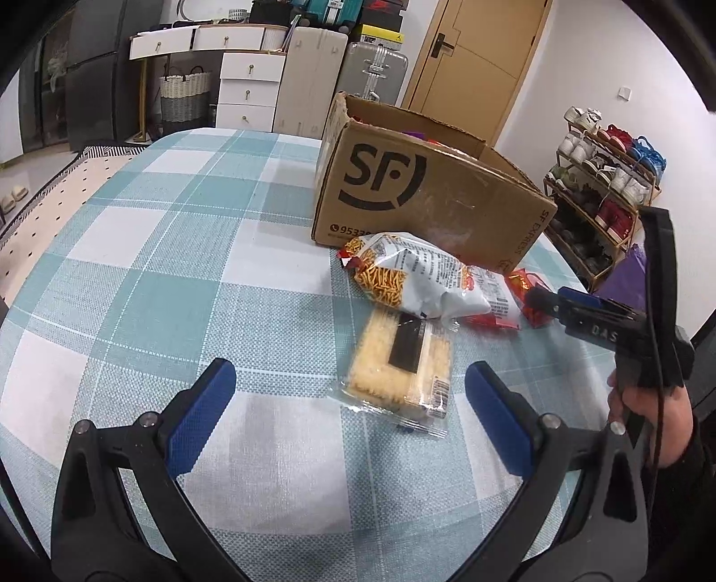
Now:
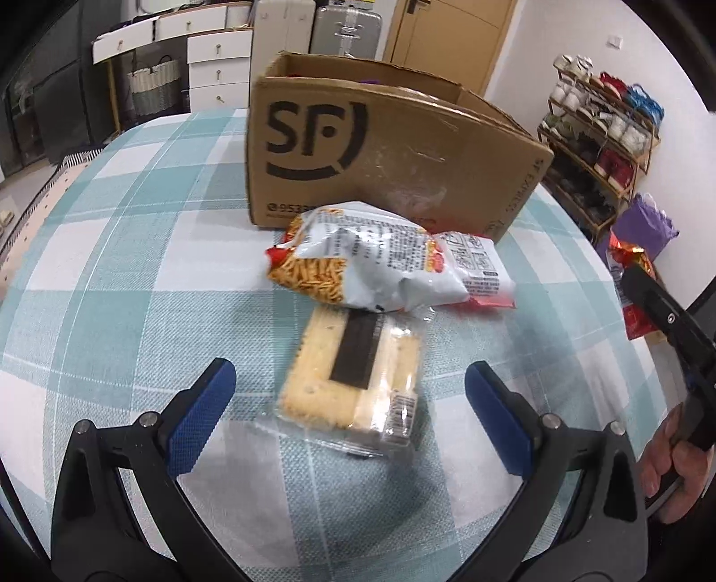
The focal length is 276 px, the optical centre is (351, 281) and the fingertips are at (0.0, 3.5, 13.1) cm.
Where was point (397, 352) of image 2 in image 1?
[435, 350]
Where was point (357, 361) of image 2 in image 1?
[407, 353]
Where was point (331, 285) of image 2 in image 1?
[395, 291]
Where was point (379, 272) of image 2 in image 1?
[429, 286]
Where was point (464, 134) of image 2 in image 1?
[492, 188]
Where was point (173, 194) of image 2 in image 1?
[232, 202]
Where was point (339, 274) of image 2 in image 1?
[401, 284]
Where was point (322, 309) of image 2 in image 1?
[380, 312]
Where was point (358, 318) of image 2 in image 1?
[406, 321]
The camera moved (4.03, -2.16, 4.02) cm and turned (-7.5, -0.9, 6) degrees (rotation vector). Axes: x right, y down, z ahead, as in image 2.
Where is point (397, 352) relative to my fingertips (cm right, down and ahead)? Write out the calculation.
In image 1: (435, 350)
Lens distortion: small
Corrected for the turn = (435, 350) rotated by (7.5, 0.9, -6) degrees = (443, 304)
Shift in y = 304 - 352 = -48 px
Pixels from centre = 304 - 281 = 23 px
Depth = (focal length * move down - pixels from centre * move ahead) / shift = (276 * (-2.16) - 23 * 4.02) / (-48) = (-596.16 - 92.46) / (-48) = -688.62 / (-48) = 14.3 cm
Right of the camera ≈ 2.5 cm
Down from the camera ≈ 3.8 cm
From the fingertips = (right, down, depth) - fingertips = (2.5, 3.8, 14.3) - (0.0, 3.5, 13.1) = (2.5, 0.3, 1.2) cm
Would closing now pinch that exact spot? maybe
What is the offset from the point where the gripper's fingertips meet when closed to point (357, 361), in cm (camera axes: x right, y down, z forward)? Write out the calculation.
In image 1: (407, 353)
Lens distortion: small
Corrected for the turn = (407, 353) rotated by (7.5, 0.9, -6) degrees = (415, 309)
Shift in x = 415 - 357 = 58 px
Pixels from centre = 415 - 351 = 64 px
Depth = (focal length * move right - pixels from centre * move ahead) / shift = (276 * 4.03 - 64 * 4.02) / 58 = (1112.28 - 257.28) / 58 = 855 / 58 = 14.7 cm
Right of the camera = (x - centre x) * depth / focal length = (357 - 351) * 14.7 / 276 = 0.3 cm
Down from the camera = (y - centre y) * depth / focal length = (361 - 281) * 14.7 / 276 = 4.3 cm
From the fingertips = (right, down, depth) - fingertips = (0.3, 4.3, 14.7) - (0.0, 3.5, 13.1) = (0.3, 0.8, 1.6) cm
Would closing now pinch that exact spot? maybe
